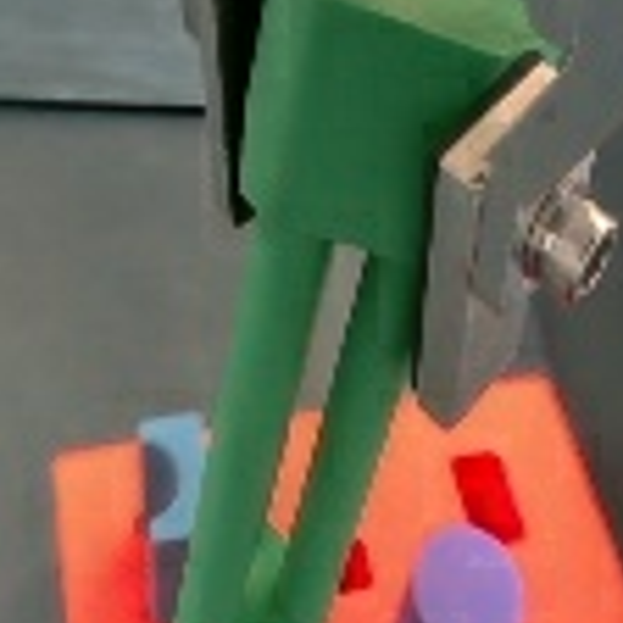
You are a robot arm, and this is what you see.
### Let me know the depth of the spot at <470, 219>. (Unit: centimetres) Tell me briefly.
The camera sees the spot at <470, 219> at a depth of 11.4 cm.

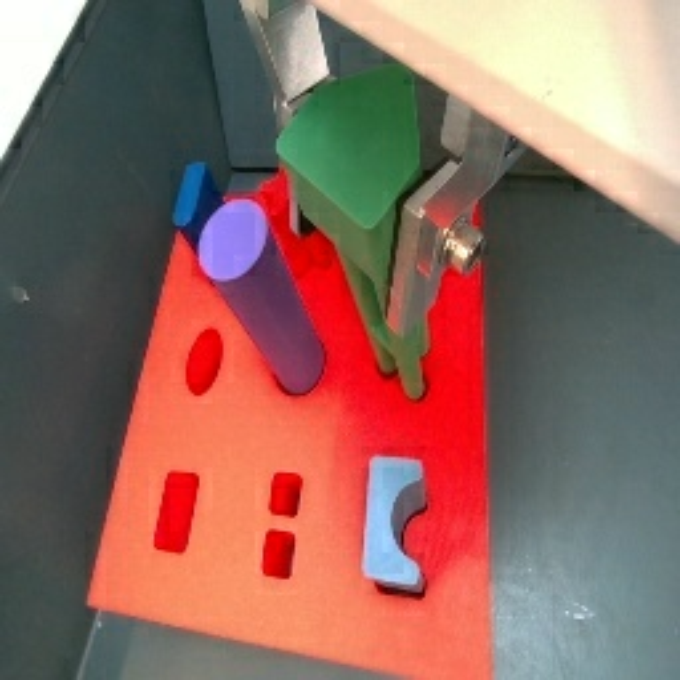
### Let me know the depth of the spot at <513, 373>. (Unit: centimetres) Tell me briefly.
The camera sees the spot at <513, 373> at a depth of 28.4 cm.

